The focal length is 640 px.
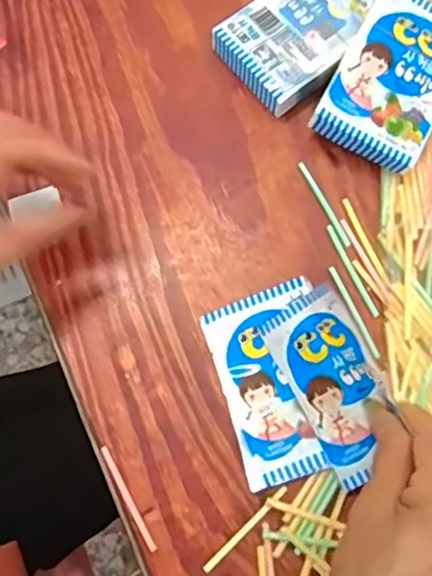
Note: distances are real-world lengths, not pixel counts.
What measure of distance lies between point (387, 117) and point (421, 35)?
0.06 m

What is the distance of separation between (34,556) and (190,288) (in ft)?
0.84

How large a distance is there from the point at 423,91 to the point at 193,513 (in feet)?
0.95

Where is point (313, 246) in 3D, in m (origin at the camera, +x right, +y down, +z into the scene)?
(0.062, -0.026, 0.405)

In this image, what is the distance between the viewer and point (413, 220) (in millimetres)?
397

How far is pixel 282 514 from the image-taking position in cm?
36.2

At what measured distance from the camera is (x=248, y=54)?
1.357 feet

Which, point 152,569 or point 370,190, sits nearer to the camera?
point 152,569

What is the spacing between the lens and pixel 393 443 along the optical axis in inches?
12.84

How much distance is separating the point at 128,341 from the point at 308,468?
12.9 centimetres

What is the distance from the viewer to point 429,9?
399 millimetres

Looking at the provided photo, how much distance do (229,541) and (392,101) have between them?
0.915ft

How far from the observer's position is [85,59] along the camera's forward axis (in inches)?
17.28

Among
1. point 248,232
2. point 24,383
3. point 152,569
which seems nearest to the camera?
point 152,569

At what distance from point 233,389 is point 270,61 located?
212mm

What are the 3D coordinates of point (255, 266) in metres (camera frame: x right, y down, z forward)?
(0.025, -0.013, 0.403)

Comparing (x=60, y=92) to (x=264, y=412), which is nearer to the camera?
(x=264, y=412)

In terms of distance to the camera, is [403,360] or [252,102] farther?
[252,102]

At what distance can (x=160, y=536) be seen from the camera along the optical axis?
1.189 ft

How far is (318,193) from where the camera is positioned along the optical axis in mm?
413

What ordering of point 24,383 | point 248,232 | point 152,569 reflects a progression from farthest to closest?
point 24,383
point 248,232
point 152,569

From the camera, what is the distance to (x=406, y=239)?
0.40m

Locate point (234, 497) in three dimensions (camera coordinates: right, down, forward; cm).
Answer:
(1.1, 11.9, 36.7)
